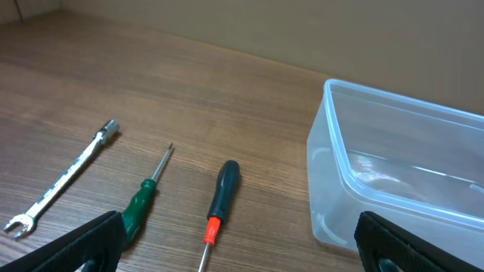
Determine whether the green-handled screwdriver at (134, 214) is within 260 millimetres of the end-effector fingertips. (Y/N) Y
Determine whether the slim steel wrench at (26, 219) is within 500 millimetres of the end-effector fingertips. (Y/N) Y
Determine whether the black-handled screwdriver at (229, 174) is within 71 millimetres of the end-effector fingertips. (Y/N) N
